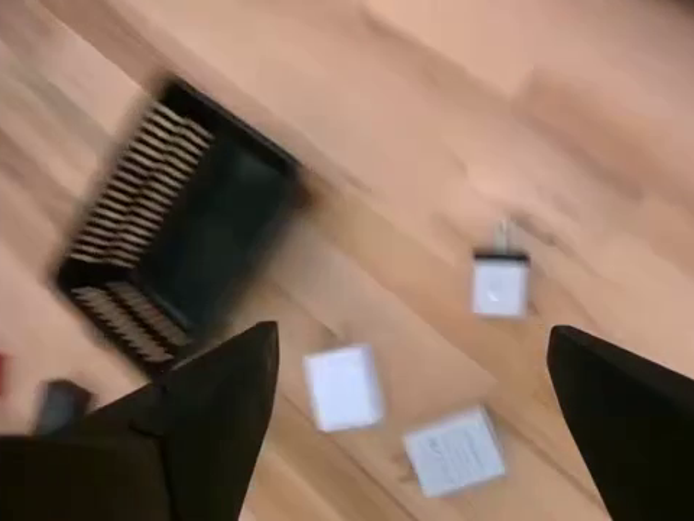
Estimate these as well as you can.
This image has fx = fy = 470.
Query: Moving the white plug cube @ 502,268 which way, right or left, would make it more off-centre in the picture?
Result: right
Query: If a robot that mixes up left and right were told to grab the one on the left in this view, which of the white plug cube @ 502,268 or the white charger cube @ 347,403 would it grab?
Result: the white plug cube
